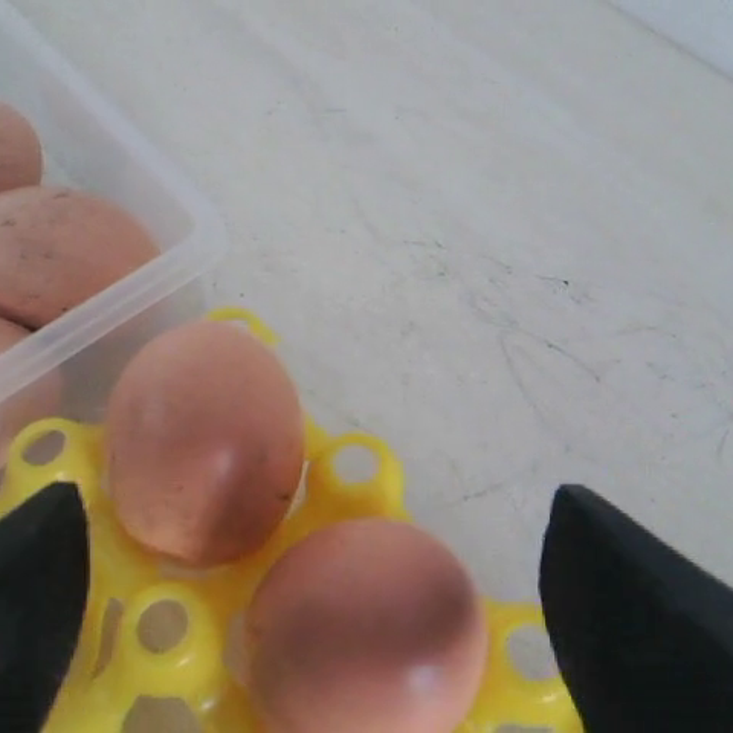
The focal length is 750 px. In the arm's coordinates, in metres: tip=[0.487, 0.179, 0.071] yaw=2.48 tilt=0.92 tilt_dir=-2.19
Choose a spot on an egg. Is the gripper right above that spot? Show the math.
Egg: at (365, 626)
Spot straight below the gripper: (322, 551)
Error right in the image ~ 0.007 m
Error up in the image ~ -0.012 m
Image right, in the arm's axes = (cos(yaw), sin(yaw)) = (cos(2.48), sin(2.48)) = (-0.789, 0.614)
Image up, in the arm's axes = (-sin(yaw), cos(yaw)) = (-0.614, -0.789)
Move = error right * image right + error up * image up = 0.007 * (-0.789, 0.614) + (-0.012) * (-0.614, -0.789) = (0.002, 0.014) m
New position = tip + move = (0.487, 0.179) + (0.002, 0.014) = (0.489, 0.193) m
Length of the move = sqrt(0.002**2 + 0.014**2) = 0.014 m
Lined up (within 0.02 m)? 0.014 < 0.02, so yes
